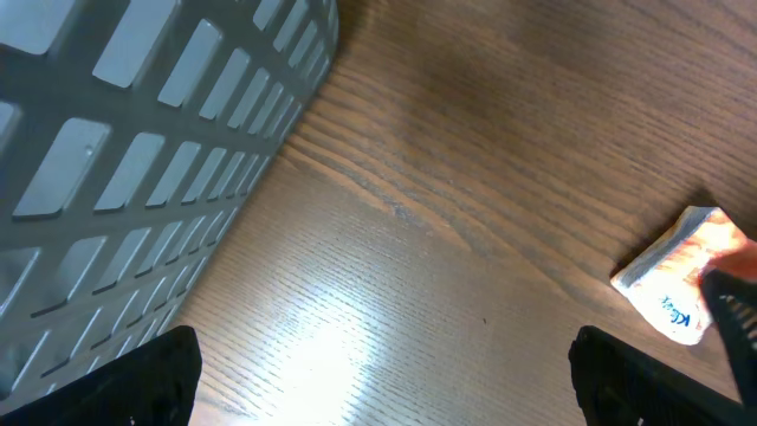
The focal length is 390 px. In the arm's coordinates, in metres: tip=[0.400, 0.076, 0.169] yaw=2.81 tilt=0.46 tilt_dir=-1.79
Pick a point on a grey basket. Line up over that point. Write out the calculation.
Grey basket: pixel (159, 88)
Spot straight below the gripper: (394, 260)
Error right in the picture ≈ -0.060 m
Error up in the picture ≈ 0.068 m
Picture right, in the arm's axes = (cos(yaw), sin(yaw)) = (cos(2.81), sin(2.81)) = (-0.946, 0.326)
Picture up, in the arm's axes = (-sin(yaw), cos(yaw)) = (-0.326, -0.946)
Move = error right × picture right + error up × picture up = -0.060 × (-0.946, 0.326) + 0.068 × (-0.326, -0.946) = (0.035, -0.084) m
Goal = tip + move = (0.400, 0.076) + (0.035, -0.084) = (0.435, -0.008) m
Distance to move = √(0.035² + (-0.084)²) = 0.091 m
Lined up already (within 0.02 m)? 0.091 ≥ 0.02, so no
